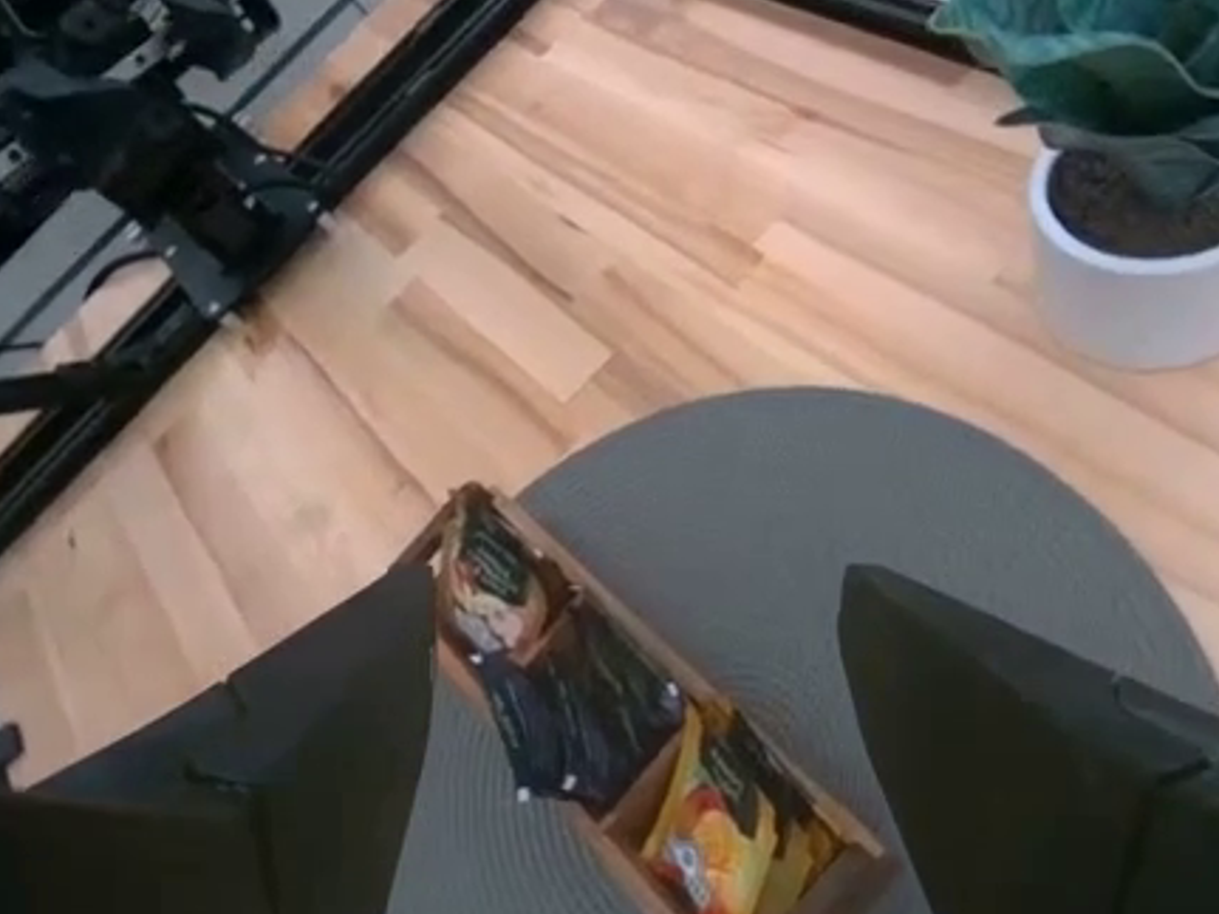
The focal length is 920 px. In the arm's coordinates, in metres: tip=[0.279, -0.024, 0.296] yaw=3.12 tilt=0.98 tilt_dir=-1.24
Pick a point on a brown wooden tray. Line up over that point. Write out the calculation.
Brown wooden tray: at (841, 895)
Spot straight below the gripper: (962, 867)
Offset right in the picture ≈ -0.036 m
Offset up in the picture ≈ -0.012 m
Picture right, in the arm's axes = (cos(yaw), sin(yaw)) = (cos(3.12), sin(3.12)) = (-1.000, 0.022)
Picture up, in the arm's axes = (-sin(yaw), cos(yaw)) = (-0.022, -1.000)
Move = offset right × picture right + offset up × picture up = -0.036 × (-1.000, 0.022) + (-0.012) × (-0.022, -1.000) = (0.036, 0.011) m
Target = tip + move = (0.279, -0.024) + (0.036, 0.011) = (0.315, -0.013) m
Distance to move = √(0.036² + 0.011²) = 0.038 m
Lined up before the move (within 0.02 m)? 0.038 ≥ 0.02, so no
